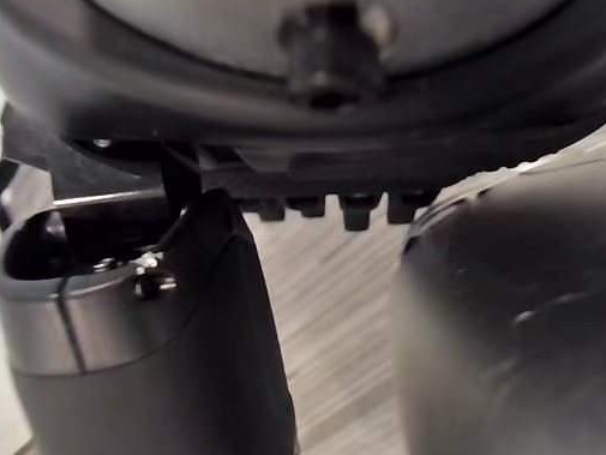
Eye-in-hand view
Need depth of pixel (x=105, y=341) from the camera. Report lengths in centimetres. about 4.6 cm
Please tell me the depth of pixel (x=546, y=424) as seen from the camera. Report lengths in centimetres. about 10.5 cm
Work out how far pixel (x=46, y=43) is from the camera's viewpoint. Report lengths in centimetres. about 4.3 cm
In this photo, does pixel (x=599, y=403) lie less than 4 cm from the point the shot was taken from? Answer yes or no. no
